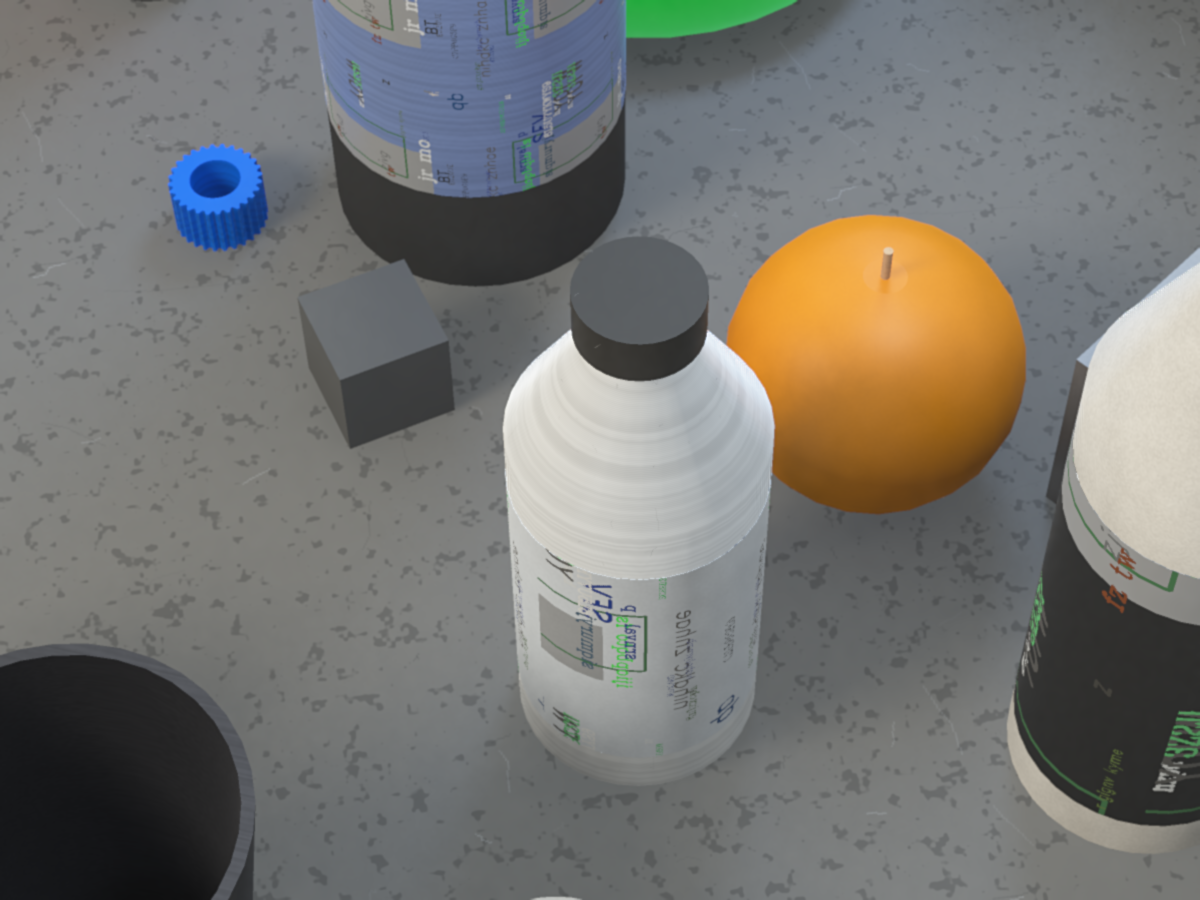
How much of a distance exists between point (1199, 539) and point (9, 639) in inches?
12.81

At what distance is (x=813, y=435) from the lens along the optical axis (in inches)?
26.93

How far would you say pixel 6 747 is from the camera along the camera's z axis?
1.972ft

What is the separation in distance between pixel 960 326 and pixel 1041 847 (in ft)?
0.442

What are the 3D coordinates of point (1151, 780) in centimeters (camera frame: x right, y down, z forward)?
(13.4, 8.0, 63.9)

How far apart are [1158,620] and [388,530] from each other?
9.17 inches

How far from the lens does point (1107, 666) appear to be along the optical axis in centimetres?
61.0

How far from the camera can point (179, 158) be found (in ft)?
2.660

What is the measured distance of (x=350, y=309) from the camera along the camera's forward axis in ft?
2.407

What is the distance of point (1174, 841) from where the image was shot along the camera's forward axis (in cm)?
66.5

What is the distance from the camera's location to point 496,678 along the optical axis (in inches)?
27.60

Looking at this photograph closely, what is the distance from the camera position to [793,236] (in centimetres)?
79.0

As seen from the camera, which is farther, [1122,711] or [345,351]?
[345,351]

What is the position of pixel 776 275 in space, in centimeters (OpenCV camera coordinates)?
(4.7, -4.6, 69.7)

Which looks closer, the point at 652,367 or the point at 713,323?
the point at 652,367

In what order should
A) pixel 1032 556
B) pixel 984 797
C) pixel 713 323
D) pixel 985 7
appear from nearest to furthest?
pixel 984 797 < pixel 1032 556 < pixel 713 323 < pixel 985 7

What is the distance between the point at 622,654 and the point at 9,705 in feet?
0.470

